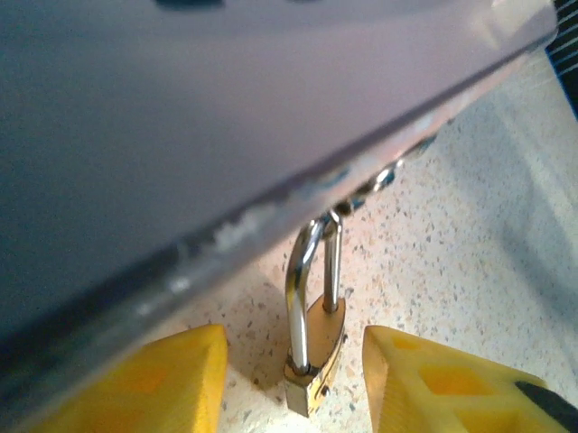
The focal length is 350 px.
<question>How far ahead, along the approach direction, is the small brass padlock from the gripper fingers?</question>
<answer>0.6 inches</answer>
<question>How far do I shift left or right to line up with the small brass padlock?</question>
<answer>0.3 inches right</answer>
